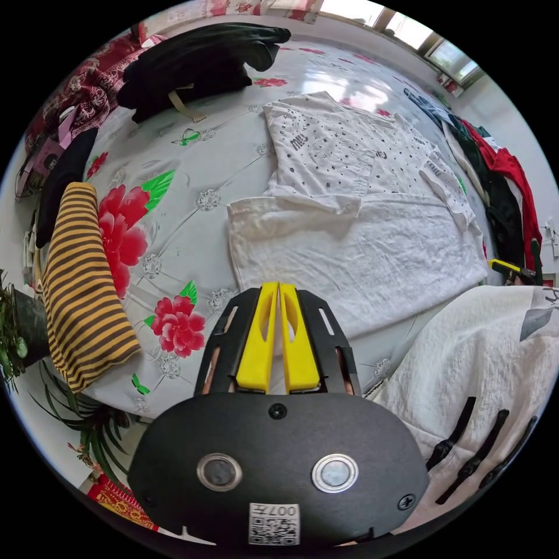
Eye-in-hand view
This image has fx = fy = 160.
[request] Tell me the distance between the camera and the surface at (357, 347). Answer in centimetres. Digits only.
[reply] 27
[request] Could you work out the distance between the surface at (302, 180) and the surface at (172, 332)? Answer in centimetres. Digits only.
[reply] 36
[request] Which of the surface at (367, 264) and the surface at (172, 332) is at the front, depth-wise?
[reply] surface at (172, 332)
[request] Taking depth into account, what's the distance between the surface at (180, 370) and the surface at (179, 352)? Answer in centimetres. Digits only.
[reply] 4
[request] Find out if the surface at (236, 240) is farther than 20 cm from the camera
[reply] yep
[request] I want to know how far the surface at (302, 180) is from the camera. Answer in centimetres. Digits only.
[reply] 26
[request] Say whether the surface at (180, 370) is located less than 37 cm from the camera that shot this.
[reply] yep
